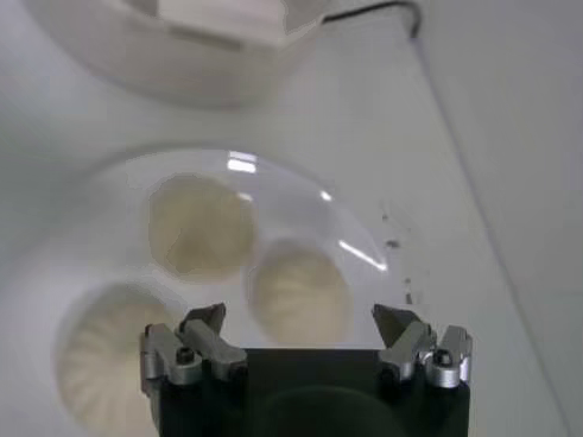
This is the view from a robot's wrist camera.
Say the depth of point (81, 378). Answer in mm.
~244 mm.
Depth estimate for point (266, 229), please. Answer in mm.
~325 mm.
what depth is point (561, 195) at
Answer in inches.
~15.9 in.
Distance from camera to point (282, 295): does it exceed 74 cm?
Nope.
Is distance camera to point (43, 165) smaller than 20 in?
Yep.
